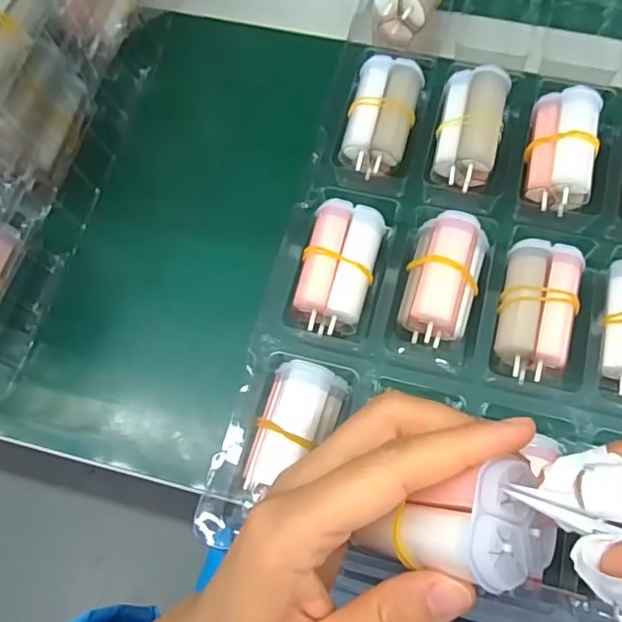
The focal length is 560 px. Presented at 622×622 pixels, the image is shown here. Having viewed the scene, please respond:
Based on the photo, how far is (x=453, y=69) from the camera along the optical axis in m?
0.327

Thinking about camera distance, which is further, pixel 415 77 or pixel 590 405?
pixel 415 77

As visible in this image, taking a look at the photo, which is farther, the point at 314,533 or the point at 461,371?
the point at 461,371

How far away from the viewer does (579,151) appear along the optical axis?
0.954ft

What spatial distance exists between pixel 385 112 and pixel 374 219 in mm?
67

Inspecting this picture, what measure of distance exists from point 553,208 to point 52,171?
282mm

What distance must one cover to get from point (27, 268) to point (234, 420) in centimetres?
14.4

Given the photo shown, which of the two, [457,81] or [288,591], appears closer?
[288,591]

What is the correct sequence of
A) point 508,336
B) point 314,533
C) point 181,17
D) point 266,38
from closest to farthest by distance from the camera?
point 314,533
point 508,336
point 181,17
point 266,38

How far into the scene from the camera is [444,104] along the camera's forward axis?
32.2 cm

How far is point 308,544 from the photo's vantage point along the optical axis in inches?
6.24

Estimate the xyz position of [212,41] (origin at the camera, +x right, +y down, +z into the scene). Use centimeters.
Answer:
(-6.8, -19.2, 41.1)

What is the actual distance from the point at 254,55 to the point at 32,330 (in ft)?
0.861

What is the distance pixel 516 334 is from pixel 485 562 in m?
0.137

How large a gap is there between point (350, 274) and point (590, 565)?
0.593 ft

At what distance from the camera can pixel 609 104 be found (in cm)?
31.5

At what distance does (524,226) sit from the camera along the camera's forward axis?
31.0 centimetres

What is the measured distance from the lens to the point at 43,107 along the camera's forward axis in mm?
312

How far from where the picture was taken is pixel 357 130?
31.3 cm

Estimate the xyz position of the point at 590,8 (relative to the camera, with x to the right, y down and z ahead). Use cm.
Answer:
(18.6, -20.0, 36.6)

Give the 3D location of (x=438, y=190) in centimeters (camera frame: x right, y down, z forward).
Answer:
(7.3, -6.8, 31.3)

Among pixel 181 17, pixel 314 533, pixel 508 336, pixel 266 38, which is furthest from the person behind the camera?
pixel 266 38

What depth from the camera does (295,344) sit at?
0.284 metres
